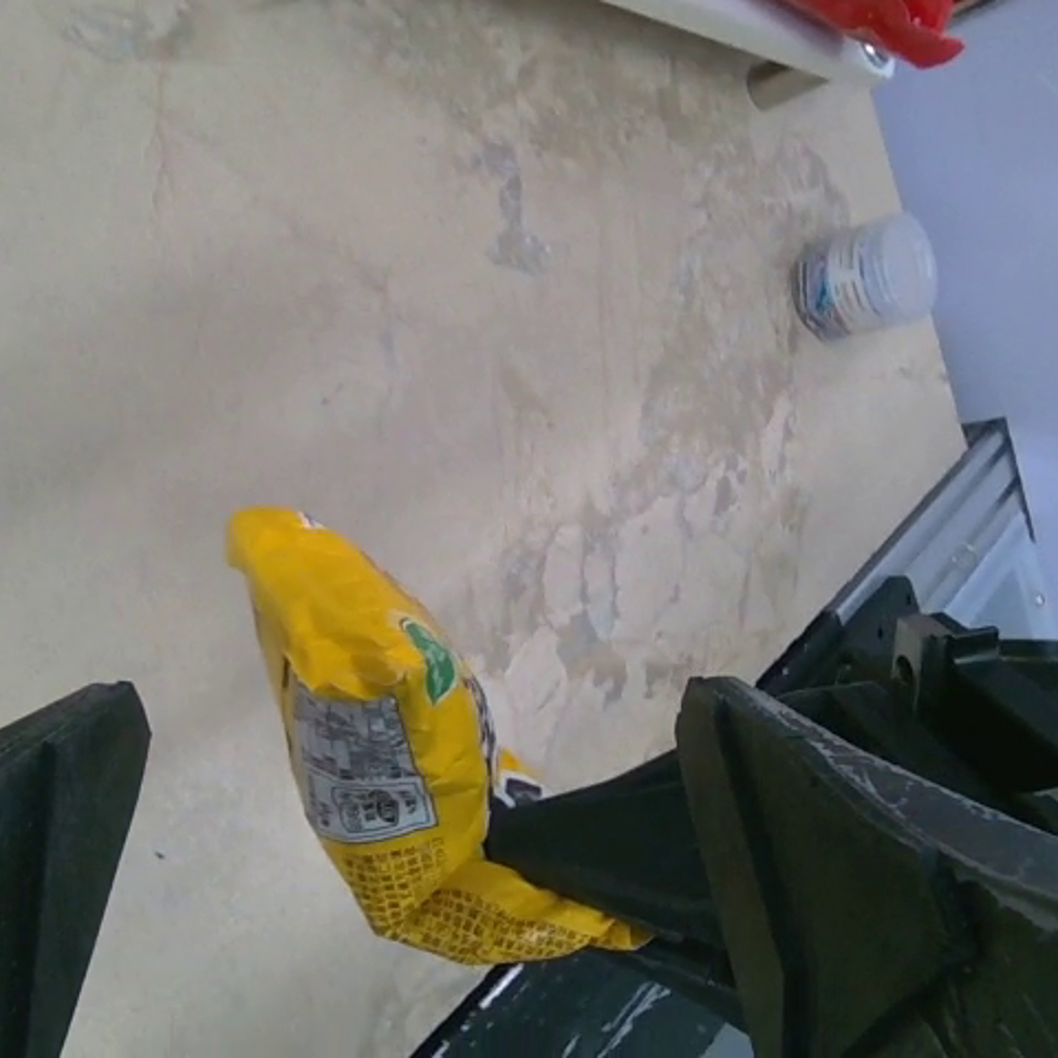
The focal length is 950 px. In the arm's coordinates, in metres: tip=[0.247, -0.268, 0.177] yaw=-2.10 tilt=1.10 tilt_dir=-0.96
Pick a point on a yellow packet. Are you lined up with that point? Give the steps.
Yellow packet: pixel (400, 761)
Spot straight below the gripper: (393, 696)
Offset right in the picture ≈ 0.004 m
Offset up in the picture ≈ -0.011 m
Picture right, in the arm's axes = (cos(yaw), sin(yaw)) = (cos(-2.10), sin(-2.10)) = (-0.505, -0.863)
Picture up, in the arm's axes = (-sin(yaw), cos(yaw)) = (0.863, -0.505)
Move = offset right × picture right + offset up × picture up = 0.004 × (-0.505, -0.863) + (-0.011) × (0.863, -0.505) = (-0.012, 0.002) m
New position = tip + move = (0.247, -0.268) + (-0.012, 0.002) = (0.235, -0.266) m
Length of the move = √((-0.012)² + 0.002²) = 0.012 m
Lined up (within 0.02 m)? 0.012 < 0.02, so yes
